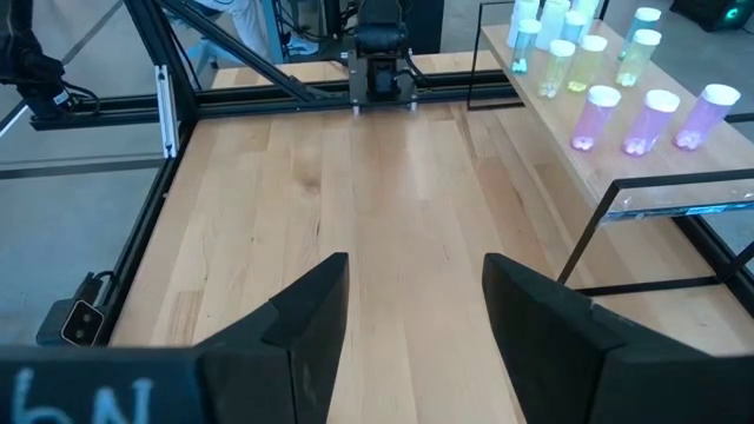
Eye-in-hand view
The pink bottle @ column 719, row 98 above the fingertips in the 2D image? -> yes
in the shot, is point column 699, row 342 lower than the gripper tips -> yes
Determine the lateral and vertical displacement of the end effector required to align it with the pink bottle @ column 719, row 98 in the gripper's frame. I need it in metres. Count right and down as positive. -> (0.307, -0.031)
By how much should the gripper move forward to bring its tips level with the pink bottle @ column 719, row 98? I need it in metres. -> 0.265
